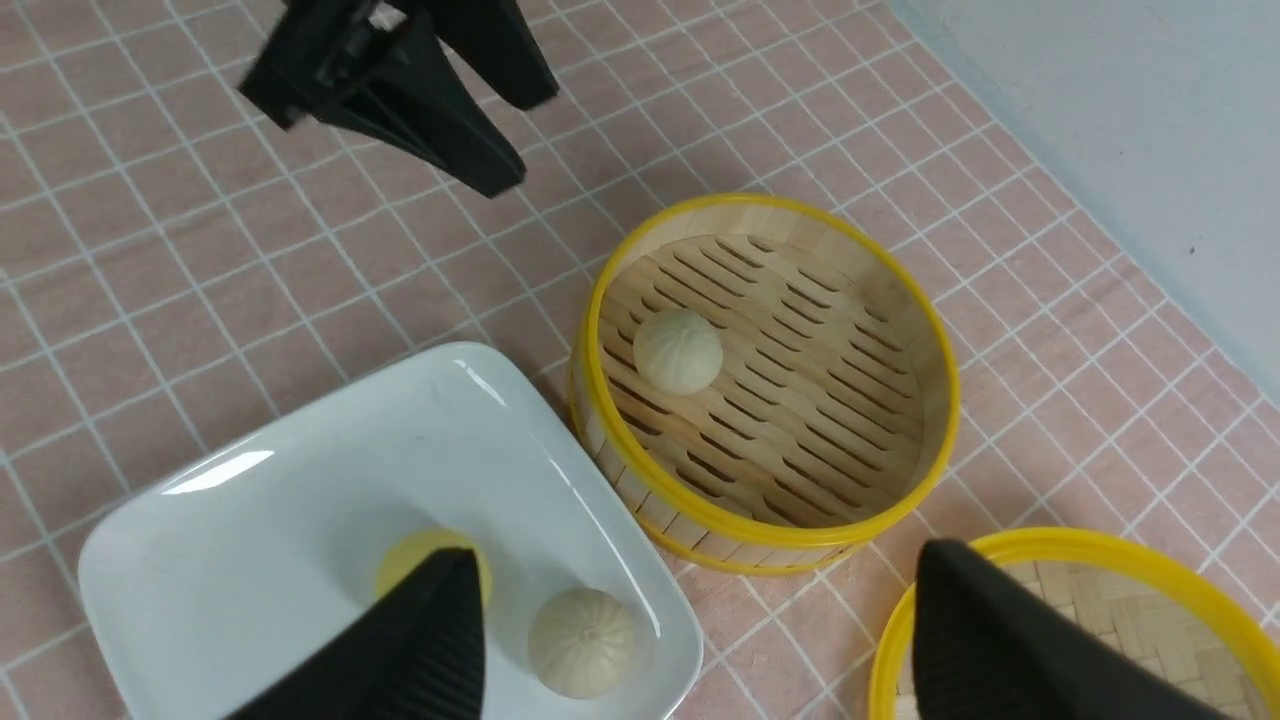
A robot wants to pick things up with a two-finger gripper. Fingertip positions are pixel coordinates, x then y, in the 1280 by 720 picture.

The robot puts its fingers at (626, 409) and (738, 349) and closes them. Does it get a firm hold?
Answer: Yes

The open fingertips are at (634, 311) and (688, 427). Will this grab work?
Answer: Yes

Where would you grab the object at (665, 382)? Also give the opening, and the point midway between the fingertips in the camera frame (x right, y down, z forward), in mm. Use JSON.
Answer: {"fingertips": [[615, 339], [729, 387]], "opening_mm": 73, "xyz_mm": [8, -8, 533]}

